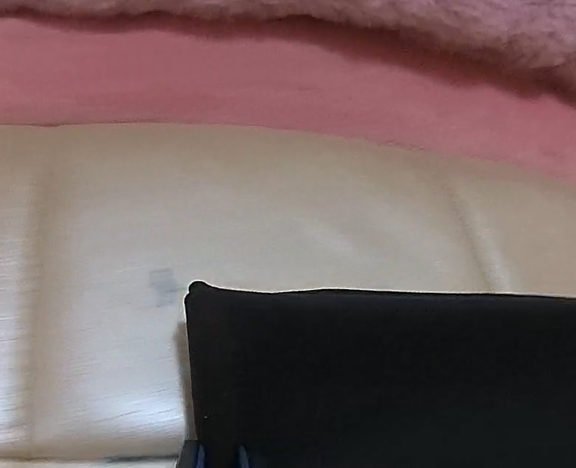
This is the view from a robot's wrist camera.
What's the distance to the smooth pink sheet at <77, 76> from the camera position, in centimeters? 26.0
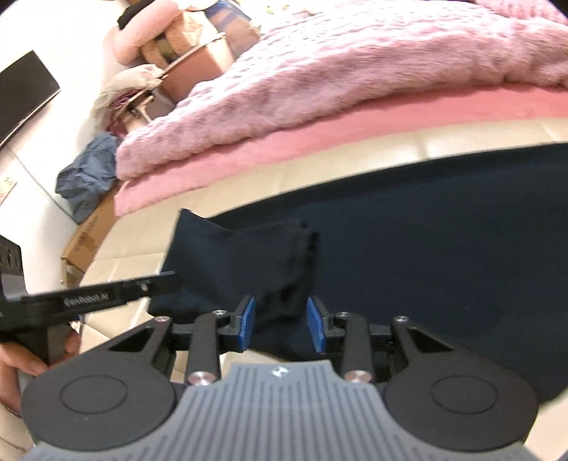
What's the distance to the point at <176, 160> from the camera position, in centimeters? 57.4
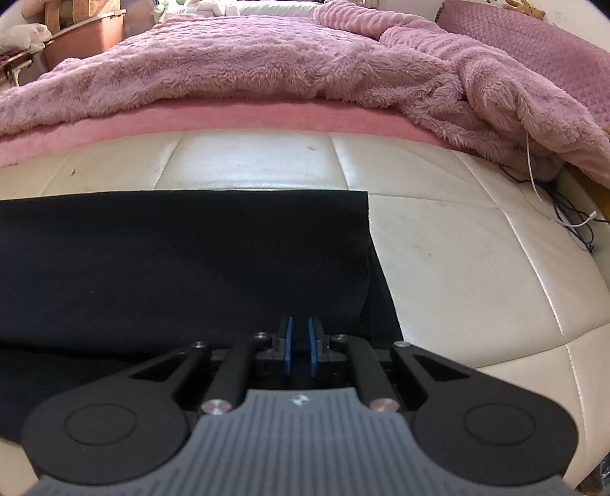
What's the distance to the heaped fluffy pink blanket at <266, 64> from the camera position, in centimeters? 36.0
